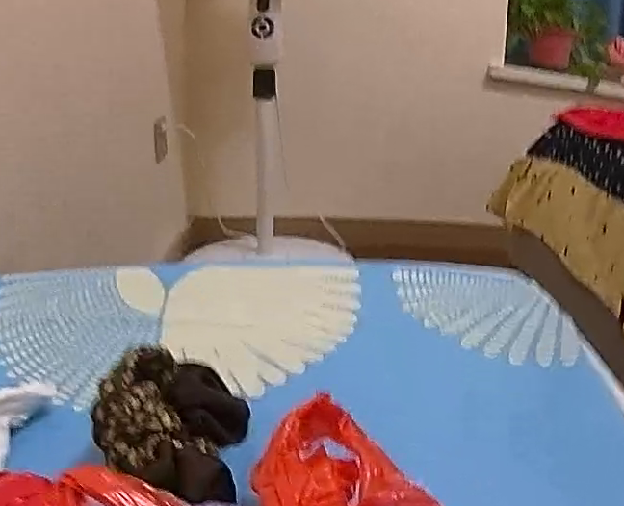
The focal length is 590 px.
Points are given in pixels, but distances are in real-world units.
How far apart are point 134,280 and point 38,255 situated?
276mm

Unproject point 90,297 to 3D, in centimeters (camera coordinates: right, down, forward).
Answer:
(-15.6, 2.6, 39.6)

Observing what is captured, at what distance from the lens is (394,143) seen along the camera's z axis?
1.477 metres

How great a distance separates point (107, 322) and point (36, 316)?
5.7 centimetres

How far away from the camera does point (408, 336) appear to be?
13.86 inches

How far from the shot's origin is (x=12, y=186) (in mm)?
552

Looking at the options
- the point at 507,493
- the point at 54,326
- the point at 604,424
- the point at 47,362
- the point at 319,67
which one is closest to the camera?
the point at 507,493

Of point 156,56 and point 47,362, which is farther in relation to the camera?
point 156,56

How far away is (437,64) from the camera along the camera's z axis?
4.622 feet

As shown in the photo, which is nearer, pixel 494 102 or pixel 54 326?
pixel 54 326

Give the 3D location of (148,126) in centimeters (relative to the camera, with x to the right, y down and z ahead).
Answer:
(-31.2, -25.2, 110.0)

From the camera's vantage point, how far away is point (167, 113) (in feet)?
4.050

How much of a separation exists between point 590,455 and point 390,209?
51.75 inches

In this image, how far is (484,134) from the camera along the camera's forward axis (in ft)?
4.840

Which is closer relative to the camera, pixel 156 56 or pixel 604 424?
pixel 604 424

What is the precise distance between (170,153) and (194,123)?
16.5 centimetres

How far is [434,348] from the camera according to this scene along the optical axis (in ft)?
1.104

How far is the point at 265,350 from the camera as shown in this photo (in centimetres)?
34.4

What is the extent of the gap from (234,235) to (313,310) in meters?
1.125

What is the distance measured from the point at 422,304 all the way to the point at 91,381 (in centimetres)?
21.4

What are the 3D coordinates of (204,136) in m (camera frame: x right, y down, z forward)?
(-0.265, -0.295, 1.442)

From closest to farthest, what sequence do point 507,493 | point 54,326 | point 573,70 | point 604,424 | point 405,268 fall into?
point 507,493 → point 604,424 → point 54,326 → point 405,268 → point 573,70

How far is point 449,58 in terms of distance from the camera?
1.403 meters
